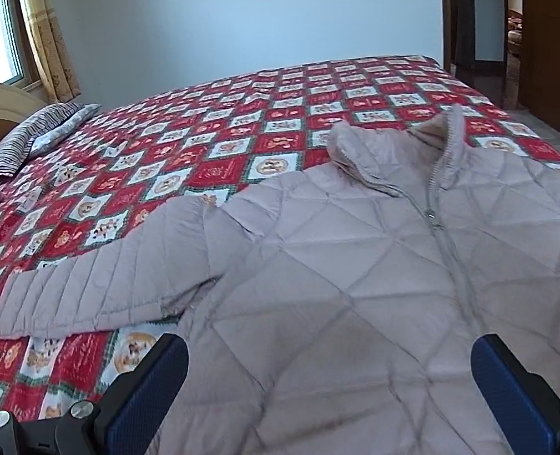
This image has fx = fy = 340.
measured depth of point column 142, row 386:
8.1 cm
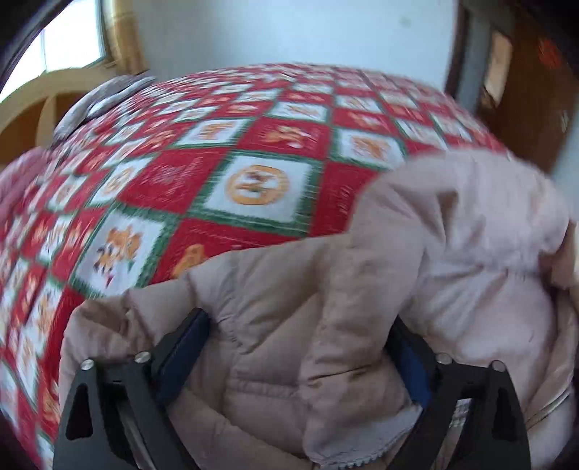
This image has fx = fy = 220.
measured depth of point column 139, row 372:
5.6 cm
